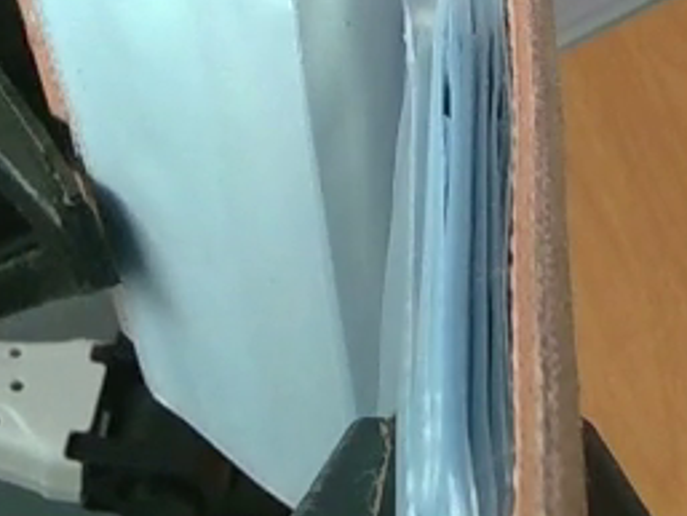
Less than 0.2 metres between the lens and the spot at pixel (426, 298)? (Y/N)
Y
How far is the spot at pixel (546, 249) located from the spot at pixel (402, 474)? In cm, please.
1.9 centimetres
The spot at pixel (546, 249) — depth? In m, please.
0.078 metres
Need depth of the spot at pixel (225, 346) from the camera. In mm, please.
158 millimetres
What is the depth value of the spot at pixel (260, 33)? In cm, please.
11.5 centimetres
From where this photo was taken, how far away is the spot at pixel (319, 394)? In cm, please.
14.7 centimetres
